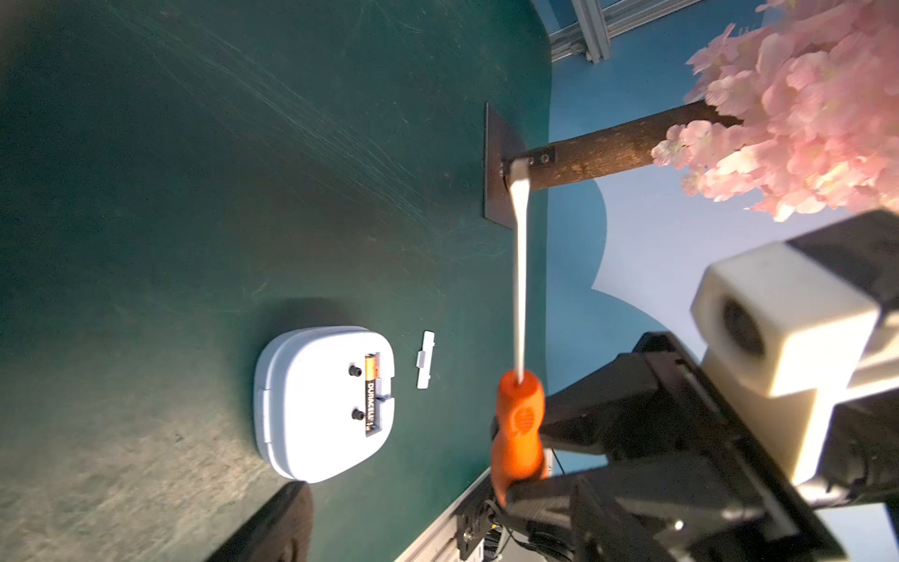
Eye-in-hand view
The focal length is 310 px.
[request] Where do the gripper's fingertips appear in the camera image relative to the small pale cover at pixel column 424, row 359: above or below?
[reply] below
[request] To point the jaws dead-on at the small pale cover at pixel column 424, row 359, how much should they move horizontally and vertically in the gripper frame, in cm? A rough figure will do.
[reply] left: 2 / down: 11
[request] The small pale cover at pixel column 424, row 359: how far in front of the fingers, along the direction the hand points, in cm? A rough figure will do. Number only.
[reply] 20
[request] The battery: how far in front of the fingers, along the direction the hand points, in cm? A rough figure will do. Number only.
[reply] 11
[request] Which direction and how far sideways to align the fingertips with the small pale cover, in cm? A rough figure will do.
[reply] left: 2
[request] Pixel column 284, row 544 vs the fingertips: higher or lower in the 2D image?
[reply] lower
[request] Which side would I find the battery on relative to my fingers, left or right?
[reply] left
